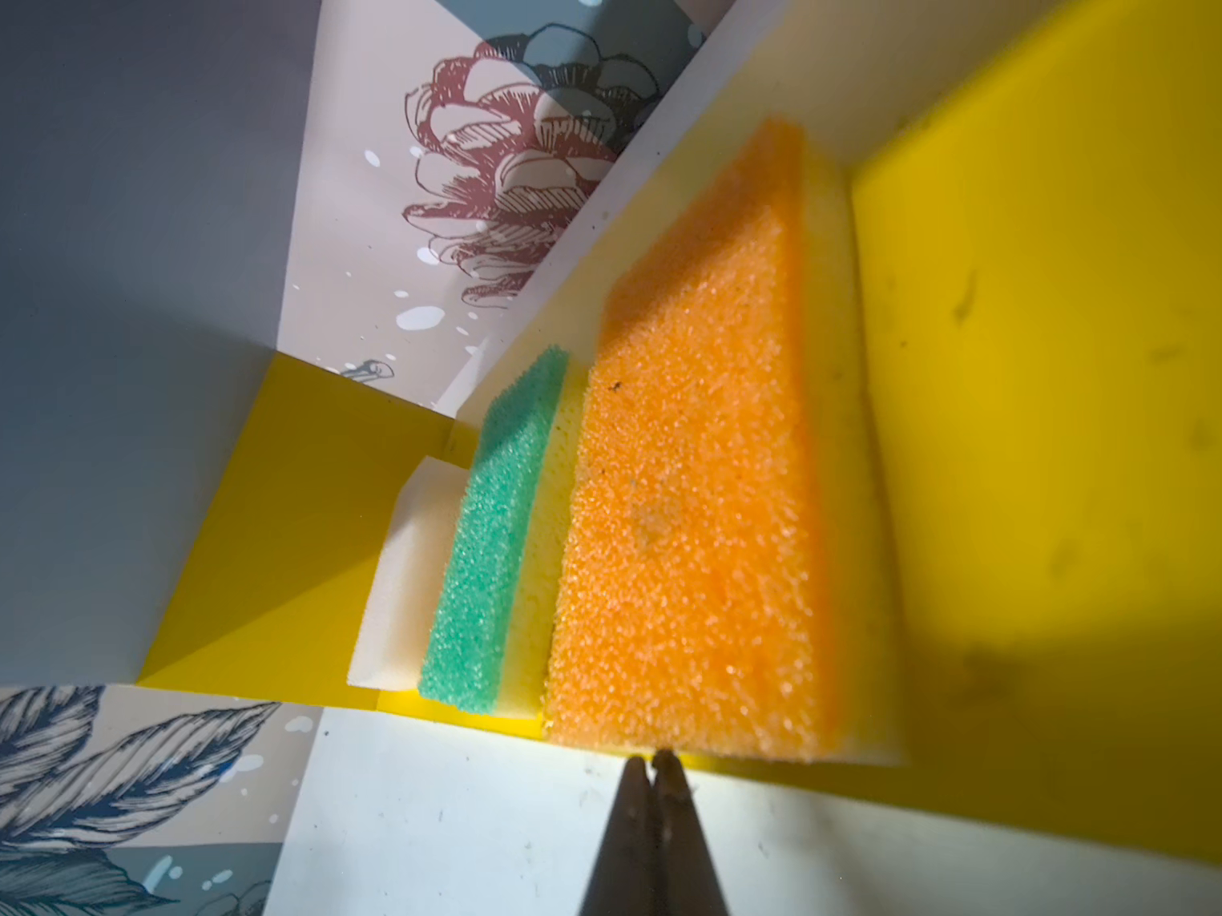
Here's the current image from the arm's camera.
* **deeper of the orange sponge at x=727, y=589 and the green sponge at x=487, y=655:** The green sponge.
